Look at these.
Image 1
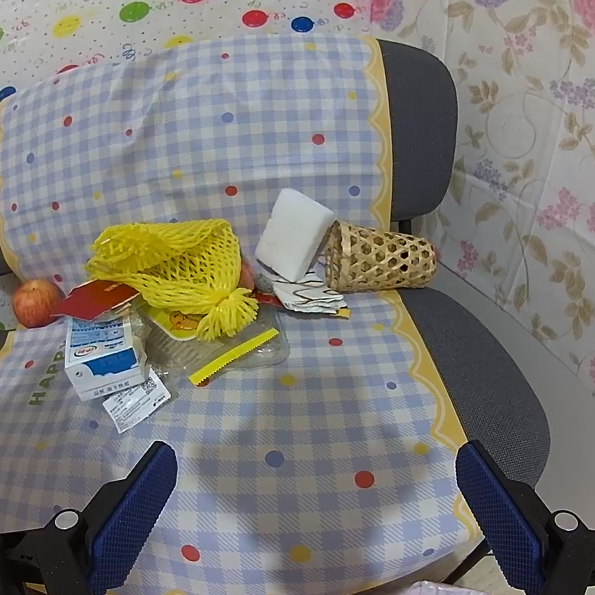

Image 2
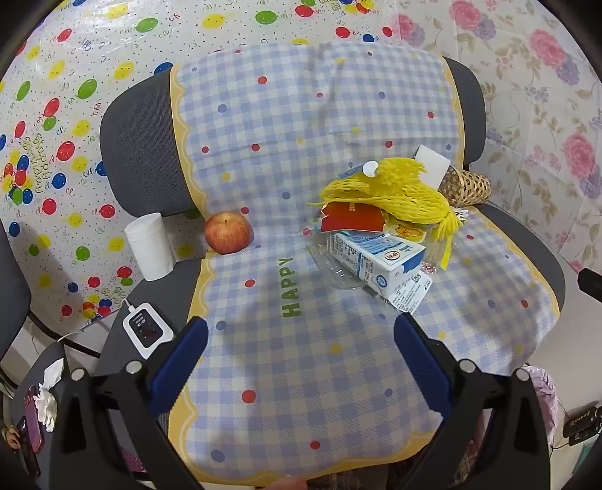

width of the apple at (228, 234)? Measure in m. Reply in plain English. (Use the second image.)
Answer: Edge to edge, the apple at (228, 234) spans 0.084 metres.
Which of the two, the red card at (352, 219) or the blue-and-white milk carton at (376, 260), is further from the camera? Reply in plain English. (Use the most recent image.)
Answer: Of the red card at (352, 219) and the blue-and-white milk carton at (376, 260), the camera is farther from the red card.
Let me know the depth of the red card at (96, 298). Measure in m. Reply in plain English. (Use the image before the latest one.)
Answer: Along the camera's viewing axis, the red card at (96, 298) is 0.300 metres out.
